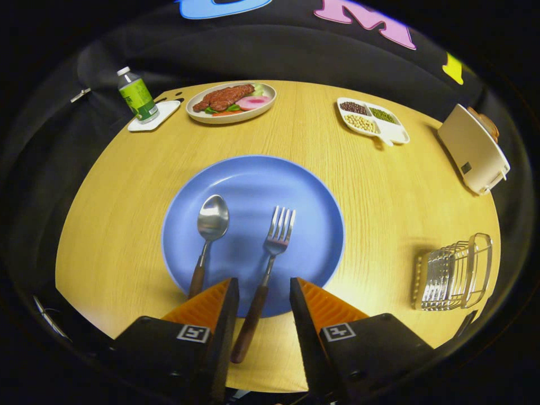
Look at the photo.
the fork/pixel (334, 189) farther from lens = pixel (334, 189)
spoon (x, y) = (210, 233)
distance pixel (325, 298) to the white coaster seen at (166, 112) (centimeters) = 56.2
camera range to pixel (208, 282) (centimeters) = 18.2
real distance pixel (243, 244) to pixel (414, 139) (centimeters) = 45.4
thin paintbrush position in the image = Not found.
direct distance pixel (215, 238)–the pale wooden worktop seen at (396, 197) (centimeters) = 26.8
